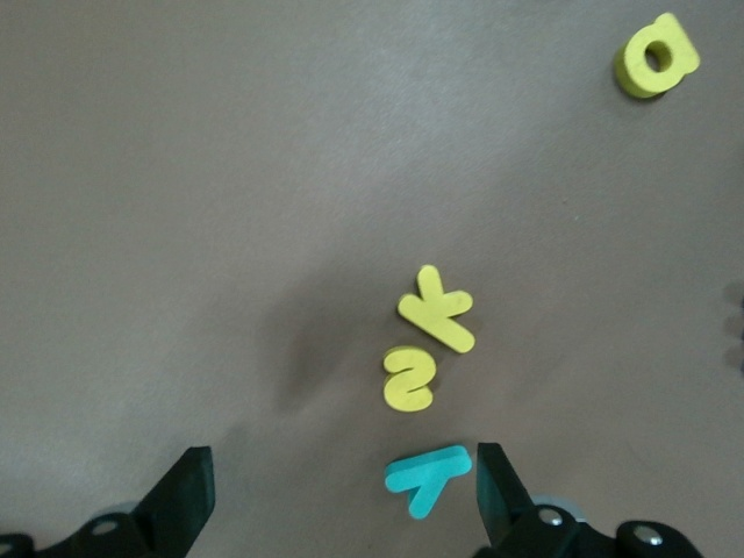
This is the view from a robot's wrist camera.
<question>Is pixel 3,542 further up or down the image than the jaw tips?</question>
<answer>In the image, pixel 3,542 appears further down.</answer>
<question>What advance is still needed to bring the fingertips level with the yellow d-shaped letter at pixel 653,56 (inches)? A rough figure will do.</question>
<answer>Ignoring sideways offset, the yellow d-shaped letter at pixel 653,56 is ahead of the fingertips along the gripper's pointing direction by 1 in.</answer>
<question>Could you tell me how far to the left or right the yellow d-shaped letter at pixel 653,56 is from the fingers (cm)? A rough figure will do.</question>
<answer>The lateral move that lines the hand up with the yellow d-shaped letter at pixel 653,56 is 12 cm to the right.</answer>
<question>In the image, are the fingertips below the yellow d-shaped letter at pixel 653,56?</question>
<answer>Yes.</answer>
